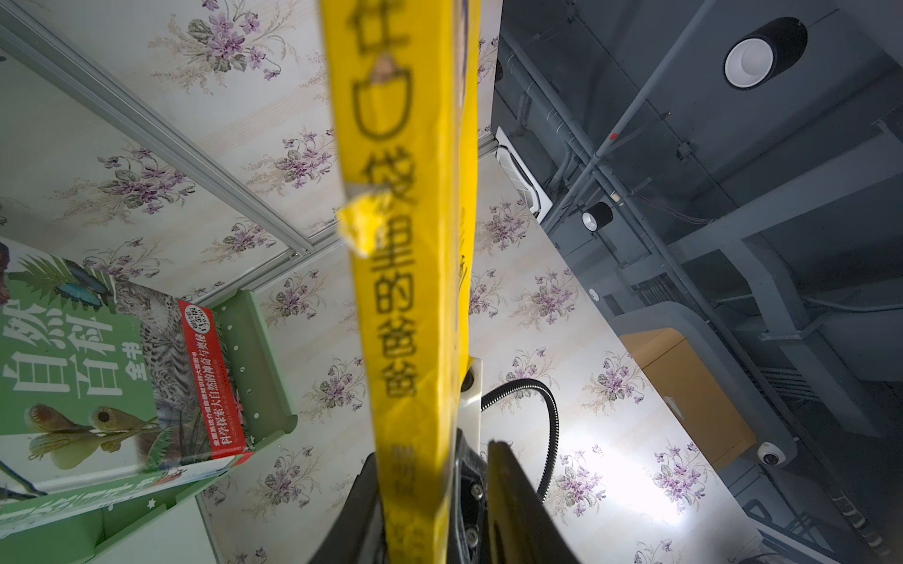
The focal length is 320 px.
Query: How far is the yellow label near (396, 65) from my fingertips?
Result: 3.7 inches
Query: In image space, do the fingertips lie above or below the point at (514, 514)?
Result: above
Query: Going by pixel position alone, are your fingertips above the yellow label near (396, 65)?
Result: no
